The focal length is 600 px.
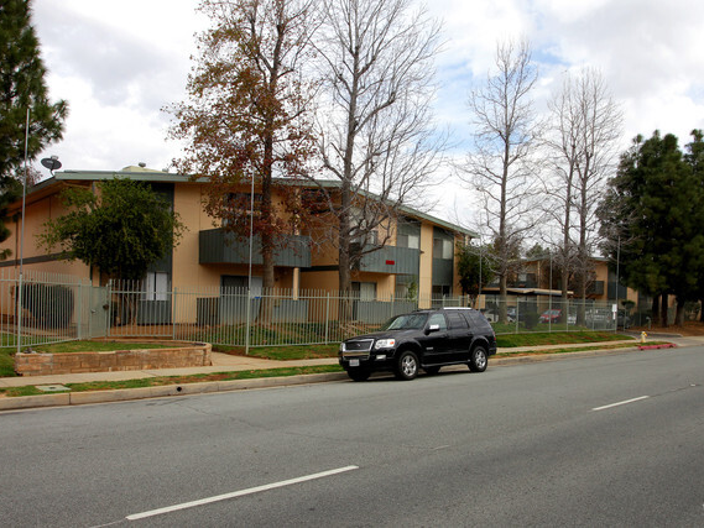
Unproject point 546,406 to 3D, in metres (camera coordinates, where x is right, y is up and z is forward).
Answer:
(3.37, -2.47, 10.46)

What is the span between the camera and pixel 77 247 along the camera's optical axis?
21.5m

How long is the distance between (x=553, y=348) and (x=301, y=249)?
11.3 m

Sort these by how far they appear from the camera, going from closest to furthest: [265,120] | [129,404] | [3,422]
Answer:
[3,422], [129,404], [265,120]

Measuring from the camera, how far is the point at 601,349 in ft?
84.7

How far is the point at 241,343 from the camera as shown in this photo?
18.3m

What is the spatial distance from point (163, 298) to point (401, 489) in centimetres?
2171

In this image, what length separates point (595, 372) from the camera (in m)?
16.3

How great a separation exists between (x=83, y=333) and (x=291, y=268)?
1438 centimetres

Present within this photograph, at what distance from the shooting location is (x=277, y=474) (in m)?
5.95

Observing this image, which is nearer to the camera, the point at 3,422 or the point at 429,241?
the point at 3,422

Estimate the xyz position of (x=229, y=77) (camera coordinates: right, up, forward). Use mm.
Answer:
(-4202, 6404, 20342)

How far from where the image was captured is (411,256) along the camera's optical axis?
33.8m

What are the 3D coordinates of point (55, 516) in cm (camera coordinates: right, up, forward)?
(-236, -200, 467)

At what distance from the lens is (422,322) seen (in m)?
14.8

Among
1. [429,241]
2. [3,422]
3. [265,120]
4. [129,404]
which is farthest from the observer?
[429,241]

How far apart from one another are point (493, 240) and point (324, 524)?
29371 millimetres

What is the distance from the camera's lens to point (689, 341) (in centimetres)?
3259

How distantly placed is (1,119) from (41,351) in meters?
10.6

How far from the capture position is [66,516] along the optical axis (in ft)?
15.3

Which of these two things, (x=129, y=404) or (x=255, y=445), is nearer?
(x=255, y=445)

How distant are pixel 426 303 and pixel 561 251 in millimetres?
13829

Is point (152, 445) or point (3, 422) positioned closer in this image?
point (152, 445)
